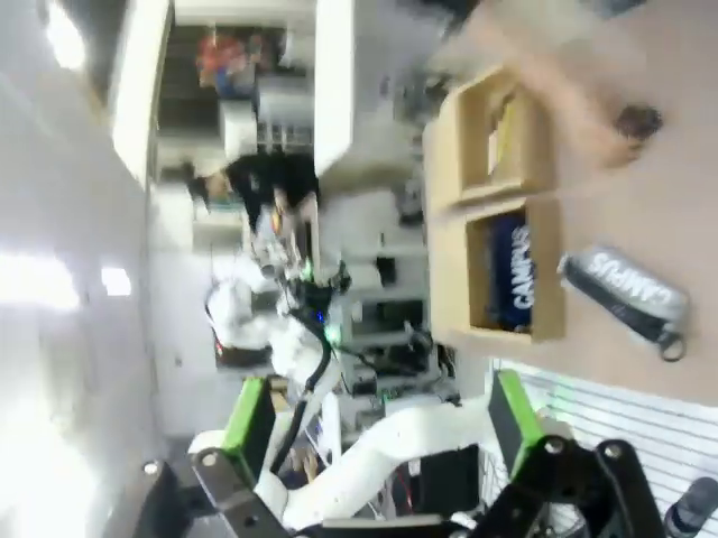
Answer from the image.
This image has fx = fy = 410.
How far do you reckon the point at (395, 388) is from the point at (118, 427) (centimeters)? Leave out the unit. 253.3
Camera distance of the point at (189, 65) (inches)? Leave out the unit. 185.3
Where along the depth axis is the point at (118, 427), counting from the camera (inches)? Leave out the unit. 118.5
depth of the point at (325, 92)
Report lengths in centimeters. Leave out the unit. 190.8
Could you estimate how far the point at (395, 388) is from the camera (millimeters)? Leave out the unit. 2487
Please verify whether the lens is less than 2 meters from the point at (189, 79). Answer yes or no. no
